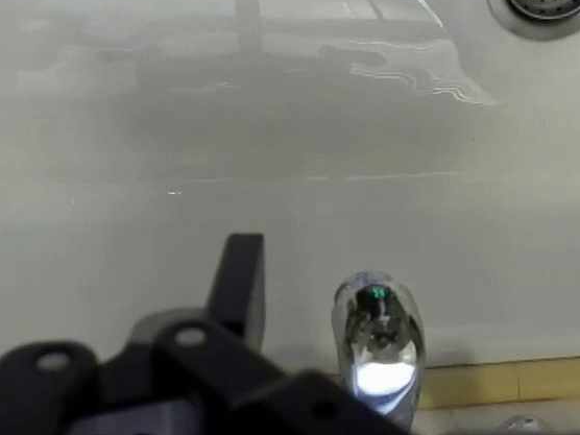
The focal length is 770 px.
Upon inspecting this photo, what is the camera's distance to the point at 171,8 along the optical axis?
0.554 metres

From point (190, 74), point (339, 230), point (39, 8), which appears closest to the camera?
point (39, 8)

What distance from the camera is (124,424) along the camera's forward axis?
115 mm

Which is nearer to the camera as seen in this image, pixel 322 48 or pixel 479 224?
pixel 322 48

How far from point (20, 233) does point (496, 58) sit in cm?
40.0

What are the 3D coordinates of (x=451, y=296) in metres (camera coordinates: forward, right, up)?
(0.581, 0.123, -0.060)

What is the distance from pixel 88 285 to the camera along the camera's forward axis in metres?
0.576

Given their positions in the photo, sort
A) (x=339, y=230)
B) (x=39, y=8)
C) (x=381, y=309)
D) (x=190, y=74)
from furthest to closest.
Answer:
1. (x=339, y=230)
2. (x=190, y=74)
3. (x=39, y=8)
4. (x=381, y=309)

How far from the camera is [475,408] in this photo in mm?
545

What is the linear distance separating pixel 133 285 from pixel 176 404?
47.5cm

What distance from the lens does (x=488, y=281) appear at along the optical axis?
1.954 feet

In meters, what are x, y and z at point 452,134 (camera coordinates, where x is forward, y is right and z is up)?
(0.631, 0.136, 0.070)

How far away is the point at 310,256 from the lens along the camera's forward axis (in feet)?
1.981

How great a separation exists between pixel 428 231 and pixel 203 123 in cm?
20.4

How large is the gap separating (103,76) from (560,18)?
35.9 cm

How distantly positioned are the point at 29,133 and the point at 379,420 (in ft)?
1.787

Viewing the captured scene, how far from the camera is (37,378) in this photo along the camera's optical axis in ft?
0.347

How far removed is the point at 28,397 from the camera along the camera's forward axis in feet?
0.336

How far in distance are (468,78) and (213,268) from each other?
25.4 cm

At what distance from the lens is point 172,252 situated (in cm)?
60.1

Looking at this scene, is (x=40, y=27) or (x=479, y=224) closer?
(x=40, y=27)

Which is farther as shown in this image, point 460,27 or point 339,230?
point 339,230

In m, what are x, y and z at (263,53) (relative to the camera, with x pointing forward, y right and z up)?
(0.578, -0.020, 0.125)
